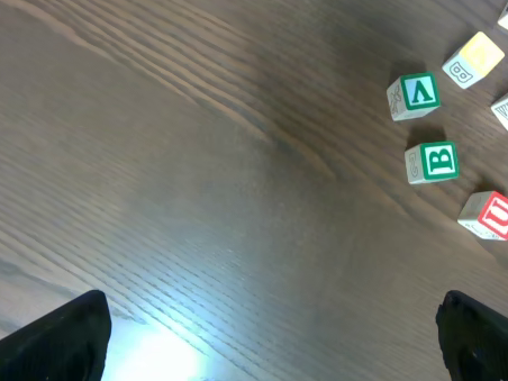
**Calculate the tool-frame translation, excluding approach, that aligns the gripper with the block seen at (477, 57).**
Right 17.5 centimetres, then up 3.3 centimetres.

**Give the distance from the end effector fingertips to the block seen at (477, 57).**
30.8 centimetres.

